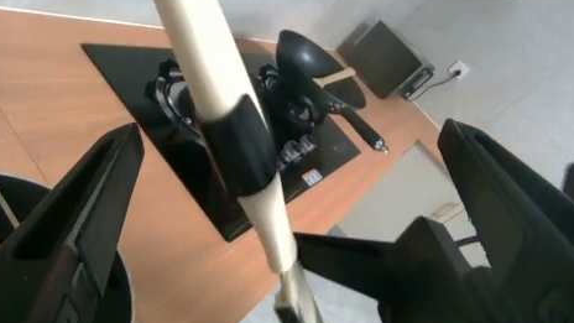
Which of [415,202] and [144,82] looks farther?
[415,202]

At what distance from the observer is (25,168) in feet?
1.393

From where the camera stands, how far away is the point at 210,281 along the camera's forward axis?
0.503 m

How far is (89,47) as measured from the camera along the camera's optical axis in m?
0.615

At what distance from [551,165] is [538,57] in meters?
0.491

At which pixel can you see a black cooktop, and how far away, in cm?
(193, 177), 59.2 cm

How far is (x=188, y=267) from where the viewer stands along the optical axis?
0.491m

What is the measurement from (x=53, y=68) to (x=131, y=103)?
11.5cm

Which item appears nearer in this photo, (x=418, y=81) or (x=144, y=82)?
(x=144, y=82)

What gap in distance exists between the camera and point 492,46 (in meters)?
1.888

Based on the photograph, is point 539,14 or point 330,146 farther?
point 539,14

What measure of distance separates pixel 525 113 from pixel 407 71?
670 millimetres

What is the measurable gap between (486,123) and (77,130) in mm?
1882

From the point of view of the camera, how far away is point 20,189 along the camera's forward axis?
22.2cm

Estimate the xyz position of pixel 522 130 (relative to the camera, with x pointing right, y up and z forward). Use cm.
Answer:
(108.5, 14.4, 191.5)

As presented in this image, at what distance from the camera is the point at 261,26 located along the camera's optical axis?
1.139 m

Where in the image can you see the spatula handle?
[203, 61]

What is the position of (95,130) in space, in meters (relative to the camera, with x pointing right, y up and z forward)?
(-0.254, 0.041, 0.521)

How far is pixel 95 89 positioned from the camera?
577mm
